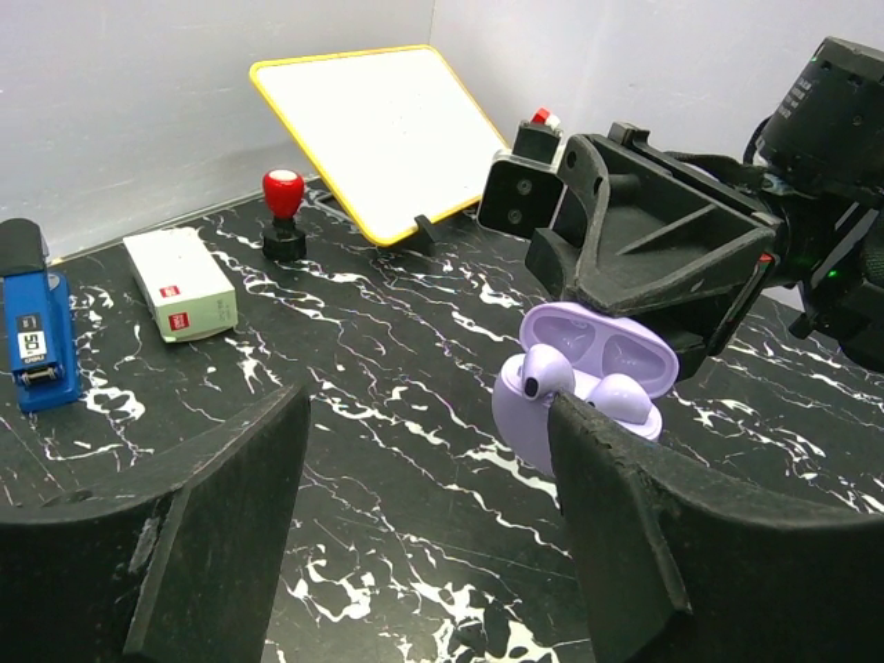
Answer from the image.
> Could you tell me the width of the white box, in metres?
0.059
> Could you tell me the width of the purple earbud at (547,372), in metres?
0.015
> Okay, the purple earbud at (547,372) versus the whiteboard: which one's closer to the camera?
purple earbud
